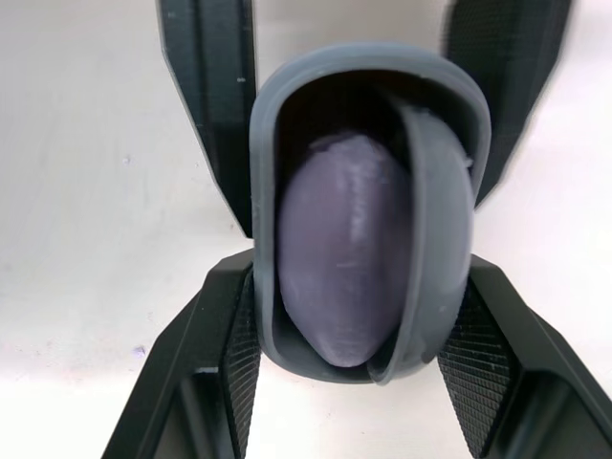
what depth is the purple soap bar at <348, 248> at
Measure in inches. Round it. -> 2 inches.
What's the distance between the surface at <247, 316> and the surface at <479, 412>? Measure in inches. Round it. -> 2 inches.
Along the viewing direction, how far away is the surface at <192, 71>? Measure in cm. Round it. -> 6 centimetres.
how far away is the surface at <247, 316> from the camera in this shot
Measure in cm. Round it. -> 7 centimetres.
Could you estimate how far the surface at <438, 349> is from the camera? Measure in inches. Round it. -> 3 inches.
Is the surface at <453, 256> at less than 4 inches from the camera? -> Yes.
